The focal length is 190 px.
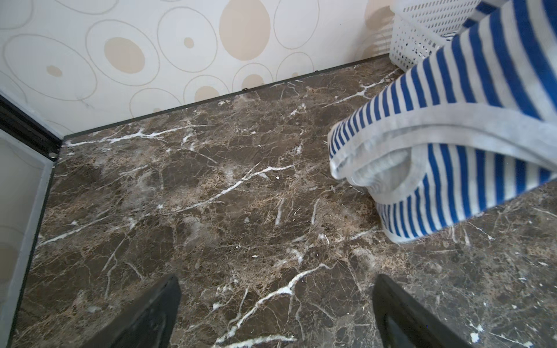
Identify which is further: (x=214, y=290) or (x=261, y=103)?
(x=261, y=103)

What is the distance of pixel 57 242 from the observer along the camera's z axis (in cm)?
27.7

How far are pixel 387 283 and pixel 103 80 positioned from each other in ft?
1.648

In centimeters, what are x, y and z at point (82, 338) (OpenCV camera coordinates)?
(-22.3, 17.8, 22.3)

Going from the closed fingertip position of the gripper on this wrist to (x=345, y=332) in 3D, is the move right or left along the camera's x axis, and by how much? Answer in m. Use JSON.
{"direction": "right", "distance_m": 0.080}

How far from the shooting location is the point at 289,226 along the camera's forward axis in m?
0.285

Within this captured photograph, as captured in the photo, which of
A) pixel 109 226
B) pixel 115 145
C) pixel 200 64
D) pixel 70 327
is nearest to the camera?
pixel 70 327

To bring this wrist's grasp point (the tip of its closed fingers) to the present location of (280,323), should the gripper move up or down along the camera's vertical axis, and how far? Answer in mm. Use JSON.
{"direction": "down", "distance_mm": 114}

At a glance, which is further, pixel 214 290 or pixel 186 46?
pixel 186 46

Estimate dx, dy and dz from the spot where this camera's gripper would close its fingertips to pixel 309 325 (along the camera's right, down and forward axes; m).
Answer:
(0.039, 0.116, 0.132)

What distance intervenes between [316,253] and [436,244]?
0.170m

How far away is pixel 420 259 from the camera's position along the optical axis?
26.2cm

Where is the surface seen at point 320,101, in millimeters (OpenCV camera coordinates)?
(96, -146, 421)

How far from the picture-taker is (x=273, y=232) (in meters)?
0.282

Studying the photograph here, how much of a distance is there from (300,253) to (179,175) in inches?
9.04

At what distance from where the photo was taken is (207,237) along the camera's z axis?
0.916 ft

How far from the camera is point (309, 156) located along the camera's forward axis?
348 mm

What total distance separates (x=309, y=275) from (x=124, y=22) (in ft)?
1.499

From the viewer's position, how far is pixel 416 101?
0.161m

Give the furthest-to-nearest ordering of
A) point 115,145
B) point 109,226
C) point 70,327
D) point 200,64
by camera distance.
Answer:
point 200,64 → point 115,145 → point 109,226 → point 70,327

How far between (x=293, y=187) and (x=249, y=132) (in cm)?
13.9

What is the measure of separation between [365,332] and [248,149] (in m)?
0.294

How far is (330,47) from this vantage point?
0.479 meters

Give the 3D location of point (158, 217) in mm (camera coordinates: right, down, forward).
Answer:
(-178, 62, 294)

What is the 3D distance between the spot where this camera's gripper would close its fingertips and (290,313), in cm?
17.5

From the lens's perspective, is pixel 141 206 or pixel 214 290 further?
pixel 141 206

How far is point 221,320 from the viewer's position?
0.756 ft
